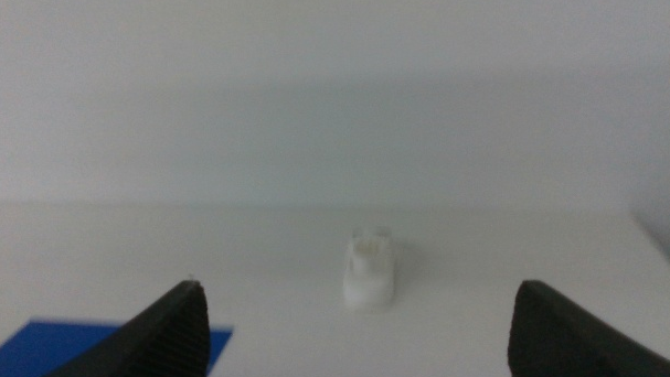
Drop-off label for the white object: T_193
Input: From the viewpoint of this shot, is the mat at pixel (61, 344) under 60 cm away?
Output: yes
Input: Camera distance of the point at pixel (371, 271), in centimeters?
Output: 48.0 cm
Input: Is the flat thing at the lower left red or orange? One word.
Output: Blue
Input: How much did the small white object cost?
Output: I can't tell its price from the photo.
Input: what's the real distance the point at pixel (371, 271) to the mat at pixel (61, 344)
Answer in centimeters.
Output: 27.8 cm
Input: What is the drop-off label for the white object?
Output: T_193
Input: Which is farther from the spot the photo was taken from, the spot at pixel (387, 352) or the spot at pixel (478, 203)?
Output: the spot at pixel (478, 203)
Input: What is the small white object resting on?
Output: A pale, flat surface
